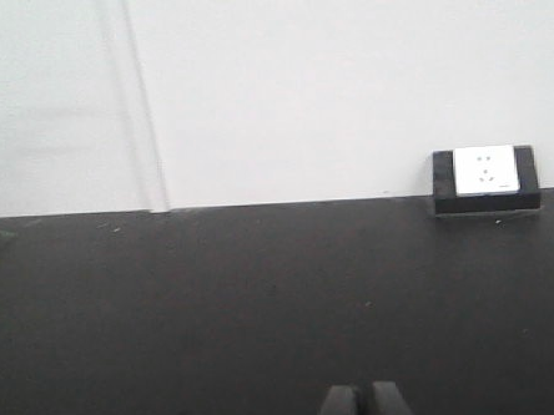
The real-world width of the wall socket box at pixel (484, 171) is close to 8.7 cm.
